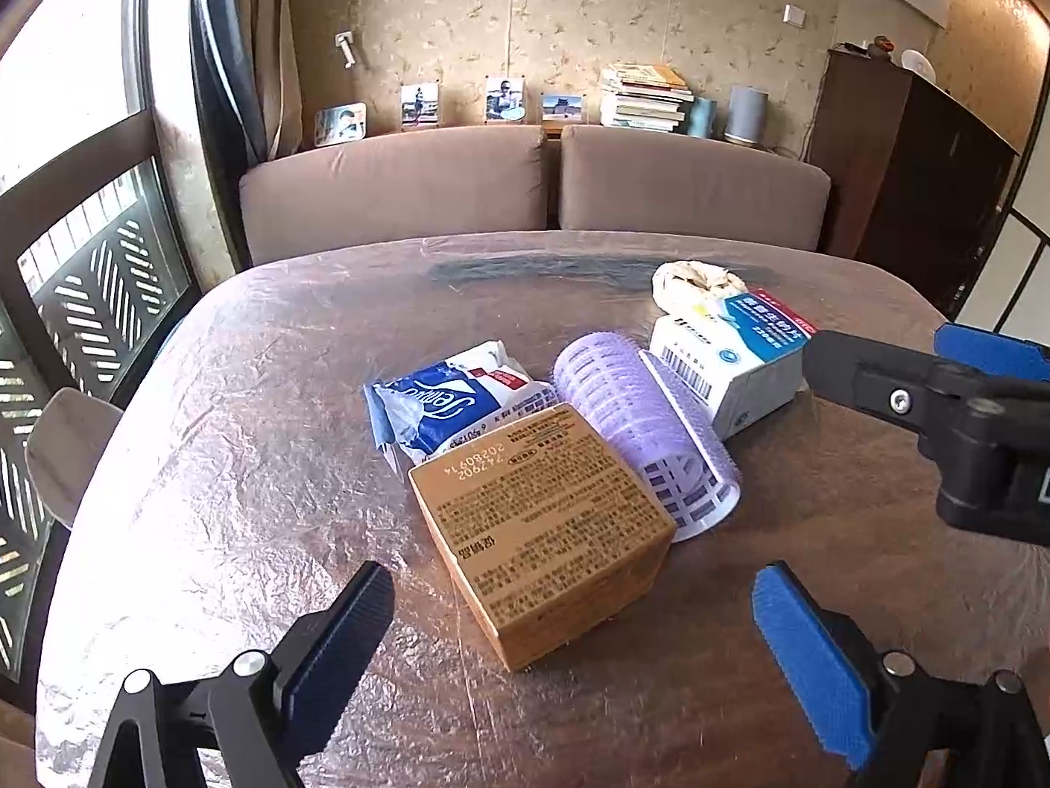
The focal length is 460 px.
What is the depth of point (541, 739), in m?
0.122
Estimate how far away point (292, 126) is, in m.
0.951
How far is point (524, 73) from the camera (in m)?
1.129
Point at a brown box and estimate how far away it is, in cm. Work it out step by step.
Position in the image: (548, 534)
Edge pixels: (453, 576), (634, 473)
Size in pixels = √((634 − 453)² + (576 − 473)²) = 208 px
True size ≈ 5.7 cm
Distance from the camera = focal length × true size ÷ size in pixels = 460 × 5.7 ÷ 208 = 12.6 cm
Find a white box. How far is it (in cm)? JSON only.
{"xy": [738, 358], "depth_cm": 17.6}
